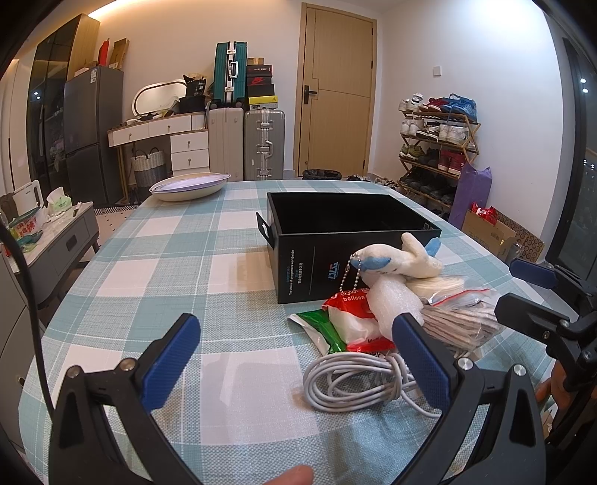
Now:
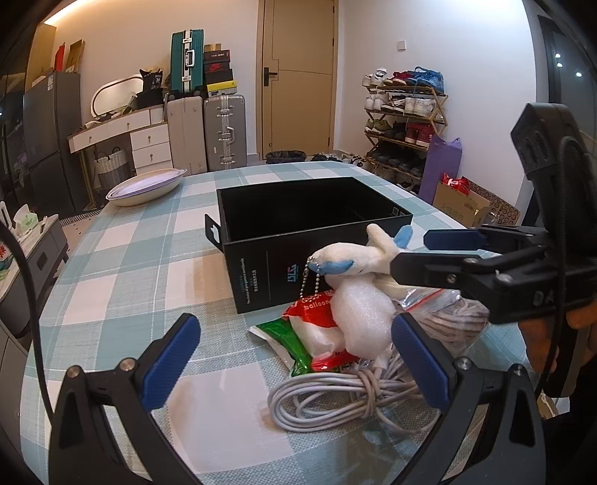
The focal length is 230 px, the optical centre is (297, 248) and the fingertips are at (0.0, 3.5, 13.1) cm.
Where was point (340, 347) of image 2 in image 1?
[372, 334]
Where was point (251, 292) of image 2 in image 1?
[294, 284]
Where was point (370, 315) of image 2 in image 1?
[402, 303]
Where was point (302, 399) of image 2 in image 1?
[335, 377]
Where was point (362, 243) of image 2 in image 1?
[398, 247]
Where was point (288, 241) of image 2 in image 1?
[335, 239]
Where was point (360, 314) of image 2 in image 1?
[394, 302]
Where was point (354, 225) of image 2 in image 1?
[391, 232]
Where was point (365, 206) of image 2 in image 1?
[398, 222]
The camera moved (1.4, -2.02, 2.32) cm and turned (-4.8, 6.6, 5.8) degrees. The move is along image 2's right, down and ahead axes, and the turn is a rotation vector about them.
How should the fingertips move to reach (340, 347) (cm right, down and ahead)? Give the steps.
In image 1: (372, 334)
Lens distortion: small
With the camera's turn undone = (372, 334) rotated by (4.8, -6.6, -5.8) degrees = (349, 304)
Shift in y = 304 - 347 = -43 px
Pixels from centre = 304 - 248 = 56 px
Depth = (focal length * move down - pixels from centre * move ahead) / shift = (230 * (-2.02) - 56 * 2.32) / (-43) = (-464.6 - 129.92) / (-43) = -594.52 / (-43) = 13.8 cm
Right of the camera ~ 2.8 cm
Down from the camera ~ 6.4 cm
Offset = (right, down, depth) - fingertips = (2.8, 6.4, 13.8) - (0.0, 3.5, 13.1) = (2.8, 2.9, 0.7) cm
If I closed now, would that point be between the fingertips? no
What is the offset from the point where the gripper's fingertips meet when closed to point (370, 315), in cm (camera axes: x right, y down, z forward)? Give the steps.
In image 1: (402, 303)
Lens distortion: small
With the camera's turn undone = (402, 303) rotated by (4.8, -6.6, -5.8) degrees = (374, 272)
Shift in y = 272 - 315 = -43 px
Pixels from centre = 272 - 248 = 24 px
Depth = (focal length * move down - pixels from centre * move ahead) / shift = (230 * (-2.02) - 24 * 2.32) / (-43) = (-464.6 - 55.68) / (-43) = -520.28 / (-43) = 12.1 cm
Right of the camera ~ 4.1 cm
Down from the camera ~ 3.8 cm
Offset = (right, down, depth) - fingertips = (4.1, 3.8, 12.1) - (0.0, 3.5, 13.1) = (4.1, 0.3, -1.0) cm
If I closed now, would that point be between the fingertips? maybe
